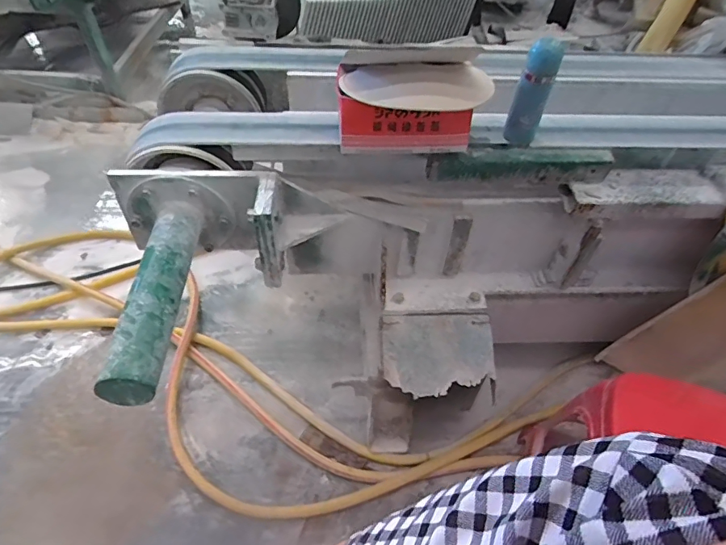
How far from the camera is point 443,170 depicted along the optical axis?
95.9 centimetres

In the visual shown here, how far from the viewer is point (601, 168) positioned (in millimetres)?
990

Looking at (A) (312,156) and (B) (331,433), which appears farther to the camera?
(B) (331,433)

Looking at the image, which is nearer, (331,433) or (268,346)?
(331,433)

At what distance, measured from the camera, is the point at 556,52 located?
861mm

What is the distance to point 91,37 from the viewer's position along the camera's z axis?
2.127m

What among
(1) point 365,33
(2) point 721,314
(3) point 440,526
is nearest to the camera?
(3) point 440,526

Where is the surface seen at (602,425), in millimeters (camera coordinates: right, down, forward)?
(478, 307, 939)

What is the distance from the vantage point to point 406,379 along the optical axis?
42.81 inches

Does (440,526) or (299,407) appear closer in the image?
(440,526)

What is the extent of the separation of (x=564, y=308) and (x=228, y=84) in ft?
3.705

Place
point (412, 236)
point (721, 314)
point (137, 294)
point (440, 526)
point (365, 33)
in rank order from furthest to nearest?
point (365, 33) → point (721, 314) → point (412, 236) → point (137, 294) → point (440, 526)

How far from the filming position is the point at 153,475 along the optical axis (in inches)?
49.66

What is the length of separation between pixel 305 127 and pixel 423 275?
465 mm

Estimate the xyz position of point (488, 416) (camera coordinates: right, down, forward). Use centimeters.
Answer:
(37.3, 42.8, 139.8)

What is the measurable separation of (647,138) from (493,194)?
35.2cm

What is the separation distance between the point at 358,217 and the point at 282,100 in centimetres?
54.8

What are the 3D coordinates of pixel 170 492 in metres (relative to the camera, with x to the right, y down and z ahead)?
(-0.503, 0.577, 1.234)

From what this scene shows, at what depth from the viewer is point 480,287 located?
119.7 centimetres

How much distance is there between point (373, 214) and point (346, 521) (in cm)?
79.2

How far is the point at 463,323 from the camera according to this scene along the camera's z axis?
3.792 ft

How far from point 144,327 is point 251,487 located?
0.686 metres

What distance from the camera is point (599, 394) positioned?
1.023 metres
